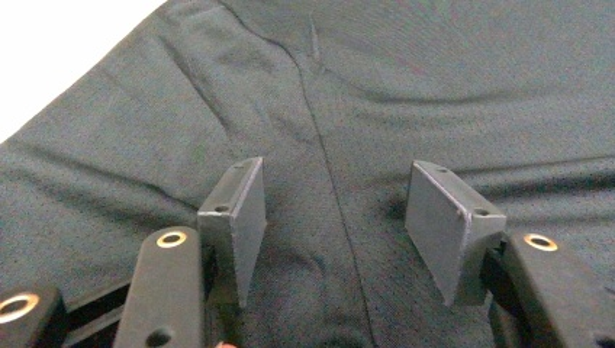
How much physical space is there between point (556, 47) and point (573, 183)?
0.076 metres

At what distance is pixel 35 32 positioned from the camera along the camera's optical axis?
0.154 m

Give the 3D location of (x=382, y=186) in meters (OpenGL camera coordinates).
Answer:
(0.028, -0.004, -0.117)

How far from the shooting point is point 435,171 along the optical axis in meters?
0.090

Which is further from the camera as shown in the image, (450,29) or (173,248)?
(450,29)

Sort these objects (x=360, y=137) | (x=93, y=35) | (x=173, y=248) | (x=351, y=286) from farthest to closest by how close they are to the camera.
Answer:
(x=93, y=35)
(x=360, y=137)
(x=351, y=286)
(x=173, y=248)

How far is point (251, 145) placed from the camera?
0.123 m

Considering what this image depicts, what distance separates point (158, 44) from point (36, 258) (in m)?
0.107

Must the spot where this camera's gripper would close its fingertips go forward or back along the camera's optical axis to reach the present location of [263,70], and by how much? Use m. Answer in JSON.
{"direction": "forward", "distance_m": 0.032}

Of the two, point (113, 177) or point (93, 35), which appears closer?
point (113, 177)

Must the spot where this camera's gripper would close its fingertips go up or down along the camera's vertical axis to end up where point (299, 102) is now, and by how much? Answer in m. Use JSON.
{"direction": "up", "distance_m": 0.033}

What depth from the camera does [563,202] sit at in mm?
114

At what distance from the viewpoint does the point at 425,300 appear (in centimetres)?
8.7

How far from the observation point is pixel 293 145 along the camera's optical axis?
0.124 m

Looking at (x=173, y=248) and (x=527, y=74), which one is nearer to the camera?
(x=173, y=248)

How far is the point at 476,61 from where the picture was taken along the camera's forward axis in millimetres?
146

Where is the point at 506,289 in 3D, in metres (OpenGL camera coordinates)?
(0.041, -0.024, -0.065)

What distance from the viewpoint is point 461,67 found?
0.474ft

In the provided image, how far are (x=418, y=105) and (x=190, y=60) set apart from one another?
0.346ft

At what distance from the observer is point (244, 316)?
0.280 ft

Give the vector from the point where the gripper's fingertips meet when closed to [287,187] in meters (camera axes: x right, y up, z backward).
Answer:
(-0.017, -0.003, -0.003)

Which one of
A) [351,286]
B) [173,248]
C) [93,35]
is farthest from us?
[93,35]

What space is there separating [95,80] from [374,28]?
5.27 inches

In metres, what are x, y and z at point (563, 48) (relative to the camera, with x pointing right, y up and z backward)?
(0.122, 0.060, -0.149)

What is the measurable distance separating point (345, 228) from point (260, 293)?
0.037 meters

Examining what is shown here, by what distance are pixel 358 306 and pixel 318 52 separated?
112mm

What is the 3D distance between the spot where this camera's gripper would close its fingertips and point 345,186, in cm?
0.7
